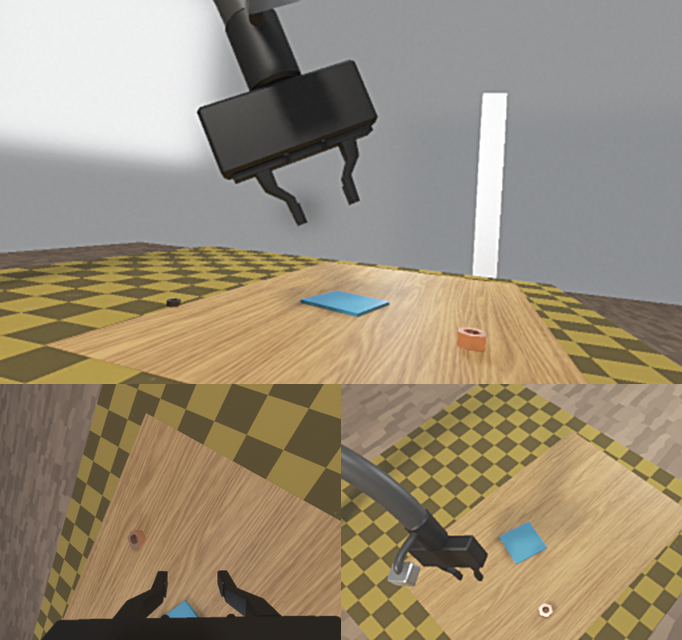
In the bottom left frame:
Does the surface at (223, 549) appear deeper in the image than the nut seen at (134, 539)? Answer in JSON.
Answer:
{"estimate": false}
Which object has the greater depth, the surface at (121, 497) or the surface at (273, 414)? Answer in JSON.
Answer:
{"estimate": "surface at (121, 497)"}
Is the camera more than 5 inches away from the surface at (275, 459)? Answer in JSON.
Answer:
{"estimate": true}
